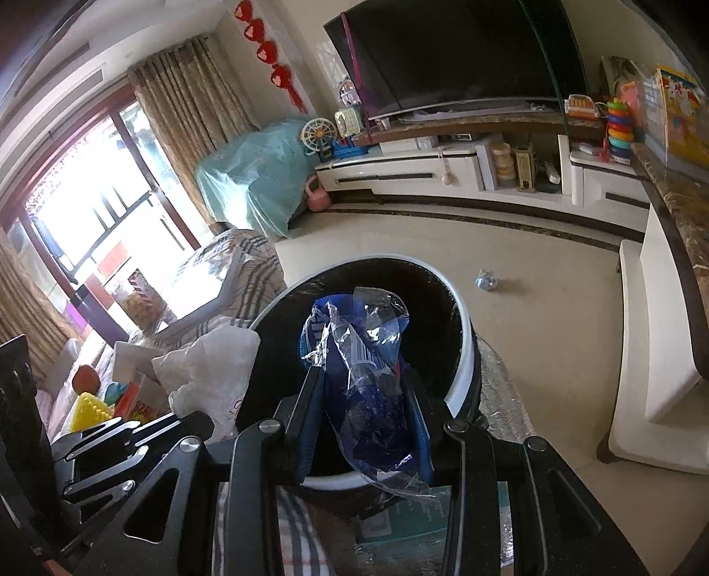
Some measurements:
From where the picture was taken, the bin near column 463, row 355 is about 146 mm away.
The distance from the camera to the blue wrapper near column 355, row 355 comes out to 117 mm.
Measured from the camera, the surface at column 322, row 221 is 1751 mm away.
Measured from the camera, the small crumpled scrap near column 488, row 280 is 814 mm away.
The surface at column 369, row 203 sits 1647 mm from the camera.
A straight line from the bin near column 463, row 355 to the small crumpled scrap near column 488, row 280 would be 765 mm long.
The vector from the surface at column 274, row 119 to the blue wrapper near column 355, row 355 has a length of 2708 mm.
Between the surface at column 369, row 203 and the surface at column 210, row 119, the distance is 1845 mm.
